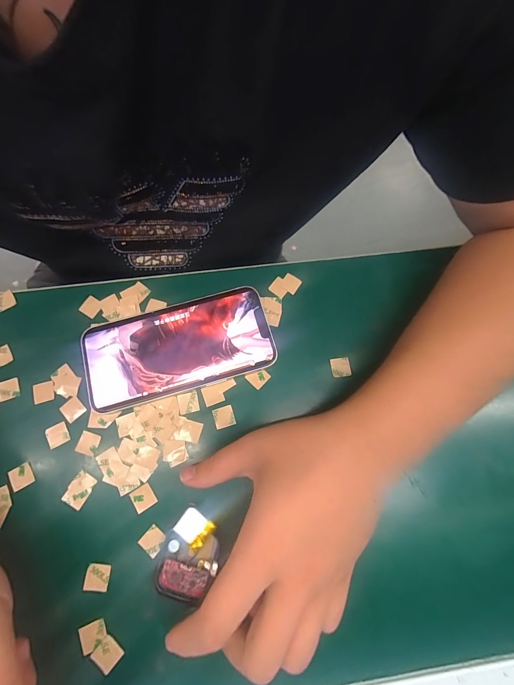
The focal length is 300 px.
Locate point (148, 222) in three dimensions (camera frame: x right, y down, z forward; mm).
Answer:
(-91, -101, 254)

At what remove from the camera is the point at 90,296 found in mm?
254

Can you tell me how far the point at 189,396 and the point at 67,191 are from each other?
0.522 ft

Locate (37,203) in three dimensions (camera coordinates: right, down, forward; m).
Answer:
(-0.144, -0.091, 0.198)

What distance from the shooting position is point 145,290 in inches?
10.15

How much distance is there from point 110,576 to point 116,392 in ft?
0.399

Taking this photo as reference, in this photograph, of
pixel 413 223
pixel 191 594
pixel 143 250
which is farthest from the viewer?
pixel 413 223

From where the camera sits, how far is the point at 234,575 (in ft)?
0.512

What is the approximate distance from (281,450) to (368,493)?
2.08 inches

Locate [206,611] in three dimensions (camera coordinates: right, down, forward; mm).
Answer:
(-25, 136, 153)

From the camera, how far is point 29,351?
0.797 ft

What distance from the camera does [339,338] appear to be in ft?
0.814

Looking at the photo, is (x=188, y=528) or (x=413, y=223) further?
(x=413, y=223)

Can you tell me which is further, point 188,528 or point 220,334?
point 220,334

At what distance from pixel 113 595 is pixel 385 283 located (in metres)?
0.306

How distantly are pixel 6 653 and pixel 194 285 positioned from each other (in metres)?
0.254

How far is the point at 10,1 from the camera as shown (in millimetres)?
122

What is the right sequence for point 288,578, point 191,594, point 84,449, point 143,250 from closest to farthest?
point 288,578 < point 191,594 < point 84,449 < point 143,250

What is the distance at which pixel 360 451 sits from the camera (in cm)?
17.1

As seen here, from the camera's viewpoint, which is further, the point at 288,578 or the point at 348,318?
the point at 348,318

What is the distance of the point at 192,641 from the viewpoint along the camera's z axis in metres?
0.154

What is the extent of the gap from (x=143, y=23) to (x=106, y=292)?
7.10 inches

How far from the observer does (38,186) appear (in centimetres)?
18.7
